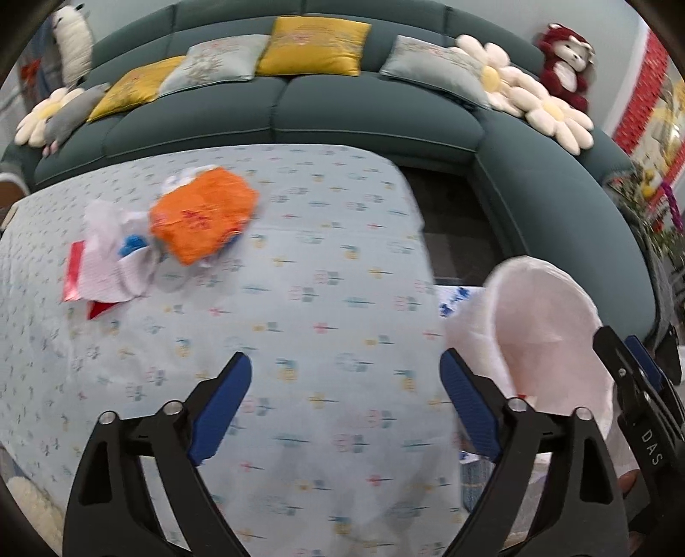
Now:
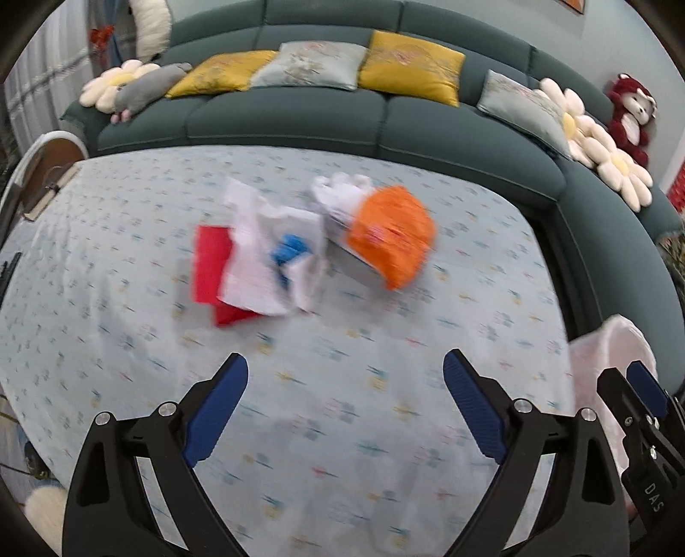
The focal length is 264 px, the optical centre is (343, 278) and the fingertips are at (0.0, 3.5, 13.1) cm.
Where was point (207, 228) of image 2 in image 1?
[78, 244]
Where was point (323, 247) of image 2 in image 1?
[154, 239]
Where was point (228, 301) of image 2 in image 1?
[84, 297]
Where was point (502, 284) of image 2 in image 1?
[334, 240]
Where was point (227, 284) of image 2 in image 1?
[80, 284]
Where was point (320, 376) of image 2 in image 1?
[144, 348]
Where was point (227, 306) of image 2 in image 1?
[90, 301]
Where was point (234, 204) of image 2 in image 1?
[88, 220]
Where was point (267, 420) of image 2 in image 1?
[115, 387]
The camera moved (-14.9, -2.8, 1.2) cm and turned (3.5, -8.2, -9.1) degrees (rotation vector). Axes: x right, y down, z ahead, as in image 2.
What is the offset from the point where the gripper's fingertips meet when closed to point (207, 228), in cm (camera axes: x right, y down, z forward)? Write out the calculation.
In image 1: (78, 244)
Lens distortion: too large to triangulate
Estimated depth ≈ 22.4 cm
Right of the camera ≈ -12.9 cm
Down from the camera ≈ -4.7 cm
From the fingertips = (right, down, depth) - fingertips = (-12.9, -4.7, 22.4) - (0.0, 3.5, 13.1) = (-12.9, -8.2, 9.3) cm
Would the fingertips close on that exact spot? no
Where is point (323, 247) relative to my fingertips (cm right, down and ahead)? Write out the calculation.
In image 1: (154, 239)
Lens distortion: too large to triangulate
Estimated depth ≈ 25.5 cm
Right of the camera = (x - centre x) * depth / focal length = (323 - 343) * 25.5 / 264 = -1.9 cm
Down from the camera = (y - centre y) * depth / focal length = (247 - 278) * 25.5 / 264 = -3.0 cm
From the fingertips = (right, down, depth) - fingertips = (-1.9, -3.0, 25.5) - (0.0, 3.5, 13.1) = (-1.9, -6.5, 12.4) cm
Would the fingertips close on that exact spot? no
